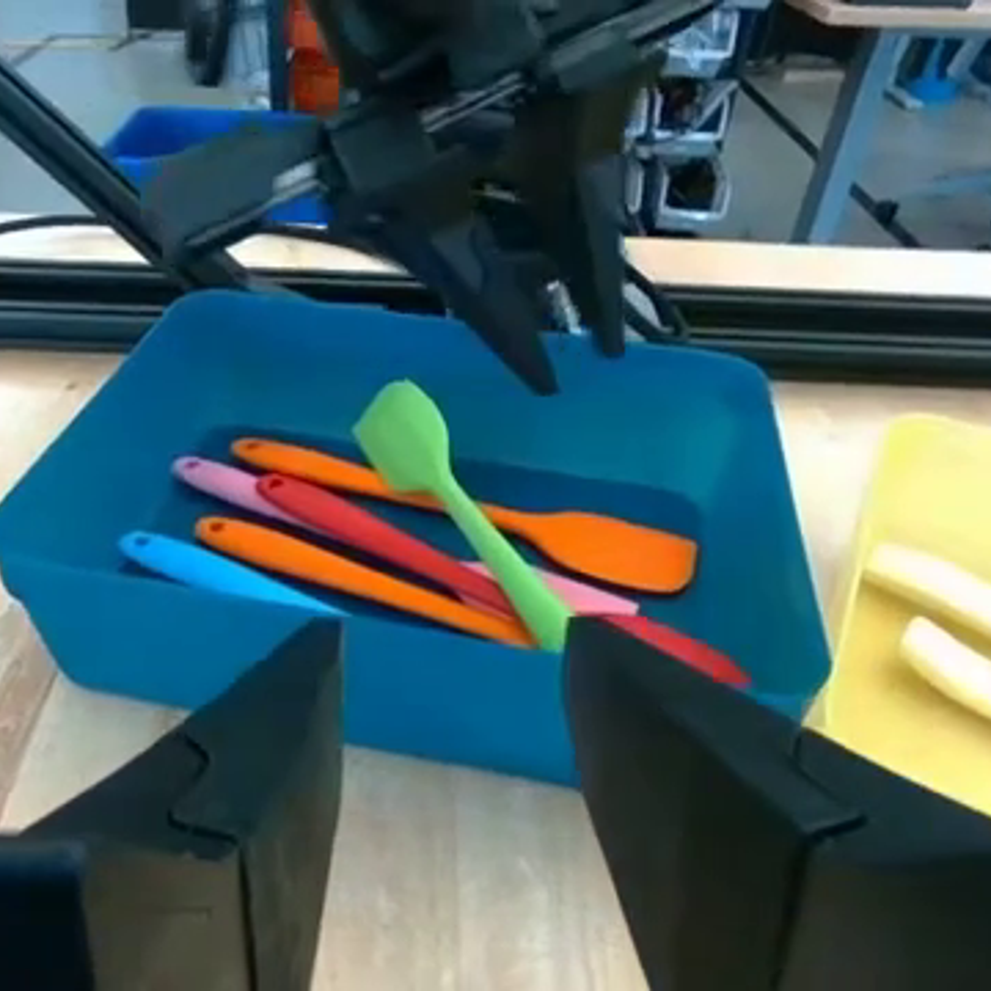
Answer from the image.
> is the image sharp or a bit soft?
A bit soft, background blurry
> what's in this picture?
A blue bin of colorful silicone utensils on a wooden table, with black gripper fingers in front, another black gripper above it and part of a yellow tray at right.
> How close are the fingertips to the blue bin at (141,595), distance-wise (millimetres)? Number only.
175
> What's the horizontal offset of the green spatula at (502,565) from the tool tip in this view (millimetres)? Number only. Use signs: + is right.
41
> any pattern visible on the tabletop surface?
Yes, it has a light wood grain pattern.
